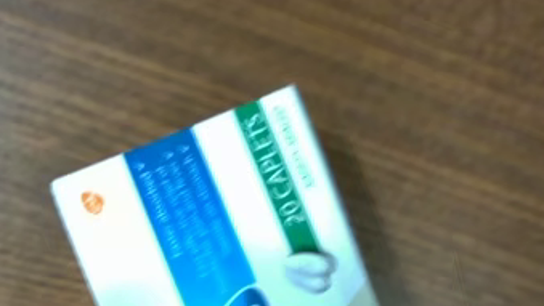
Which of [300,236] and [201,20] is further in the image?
[201,20]

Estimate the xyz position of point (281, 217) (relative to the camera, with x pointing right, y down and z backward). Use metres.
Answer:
(0.002, 0.013, -0.101)

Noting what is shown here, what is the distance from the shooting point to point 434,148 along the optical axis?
134 mm

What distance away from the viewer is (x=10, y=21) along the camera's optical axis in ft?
0.40

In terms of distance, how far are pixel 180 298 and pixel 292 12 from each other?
76 mm

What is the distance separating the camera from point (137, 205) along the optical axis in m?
0.10

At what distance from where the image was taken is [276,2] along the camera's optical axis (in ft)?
0.43

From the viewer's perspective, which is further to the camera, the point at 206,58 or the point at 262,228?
the point at 206,58

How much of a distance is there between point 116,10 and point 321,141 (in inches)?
2.30

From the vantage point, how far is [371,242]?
0.421 ft

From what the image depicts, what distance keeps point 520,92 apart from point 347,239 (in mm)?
70

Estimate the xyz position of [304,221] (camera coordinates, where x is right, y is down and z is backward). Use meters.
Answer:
(0.006, 0.014, -0.102)

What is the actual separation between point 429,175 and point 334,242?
0.141 feet

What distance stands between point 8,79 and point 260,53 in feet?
0.20

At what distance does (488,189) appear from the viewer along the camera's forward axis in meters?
0.14

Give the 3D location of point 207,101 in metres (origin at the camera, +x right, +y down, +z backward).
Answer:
(-0.016, -0.012, -0.126)

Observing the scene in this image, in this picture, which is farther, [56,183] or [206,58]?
[206,58]

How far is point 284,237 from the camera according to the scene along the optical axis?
3.95 inches

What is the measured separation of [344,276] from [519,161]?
0.07m

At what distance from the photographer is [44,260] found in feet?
0.38

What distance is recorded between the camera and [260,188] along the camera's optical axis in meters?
0.10
